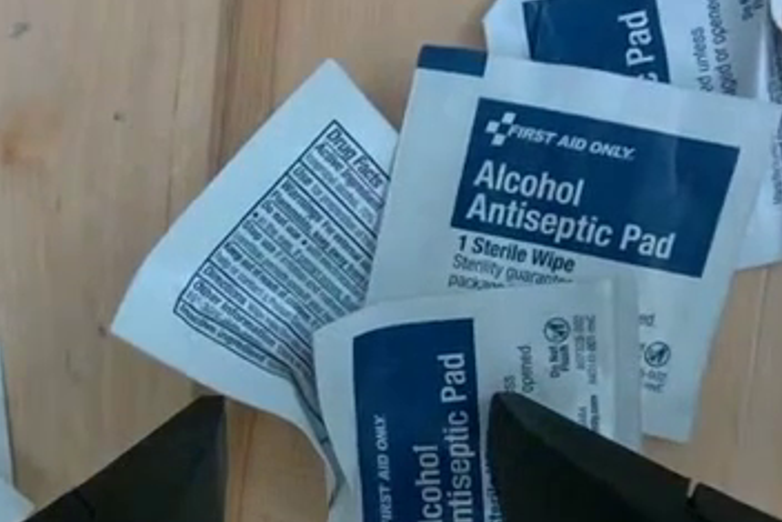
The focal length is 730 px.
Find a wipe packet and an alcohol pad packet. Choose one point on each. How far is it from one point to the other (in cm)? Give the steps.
Wipe packet: at (423, 356), depth: about 10.5 cm
Alcohol pad packet: at (580, 172), depth: about 10.3 cm
Gap in the image plane: about 3.4 cm
Depth gap = 10.5 - 10.3 = 0.2 cm
Straight-line distance = sqrt(gap in the image plane^2 + depth gap^2) = sqrt(3.4^2 + 0.2^2) = 3.4 cm
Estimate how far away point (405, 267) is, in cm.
10.6
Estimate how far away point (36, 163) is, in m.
0.12
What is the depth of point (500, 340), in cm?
10.4
